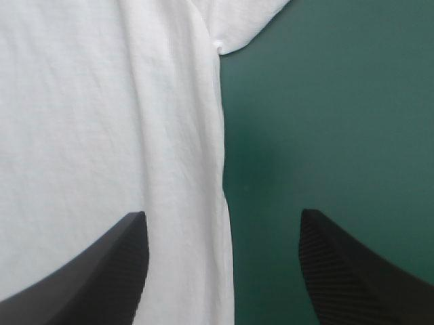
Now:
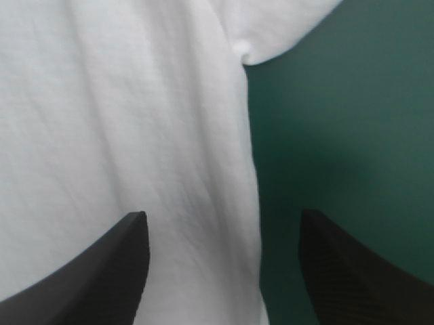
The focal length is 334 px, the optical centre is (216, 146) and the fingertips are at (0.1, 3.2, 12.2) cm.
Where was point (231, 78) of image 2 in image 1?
[211, 62]
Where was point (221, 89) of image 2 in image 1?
[205, 70]
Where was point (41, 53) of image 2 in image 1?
[101, 46]
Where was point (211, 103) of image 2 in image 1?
[200, 82]
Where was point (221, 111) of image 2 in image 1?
[205, 89]
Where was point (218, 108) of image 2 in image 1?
[204, 86]
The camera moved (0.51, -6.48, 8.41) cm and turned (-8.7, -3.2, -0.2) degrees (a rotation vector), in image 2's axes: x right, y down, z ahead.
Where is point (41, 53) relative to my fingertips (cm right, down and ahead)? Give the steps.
Match in image 1: (101, 46)
Lens distortion: small
With the camera's turn undone = (101, 46) rotated by (8.7, 3.2, 0.2) degrees = (116, -10)
Disparity in x = 116 − 41 = 75 px
Pixels from centre = 116 − 216 = -100 px
Depth = (focal length × move right − pixels from centre × move ahead) / disparity = (334 × 0.51 − (-100) × 8.41) / 75 = (170.34 − (-841)) / 75 = 1011.34 / 75 = 13.5 cm
Right of the camera = (x − centre x) × depth / focal length = (41 − 216) × 13.5 / 334 = -7.1 cm
Down from the camera = (y − centre y) × depth / focal length = (53 − 146) × 13.5 / 334 = -3.8 cm
From the fingertips = (right, down, depth) − fingertips = (-7.1, -3.8, 13.5) − (0.1, 3.2, 12.2) = (-7.2, -7.0, 1.3) cm
Is that point where the fingertips would close? no
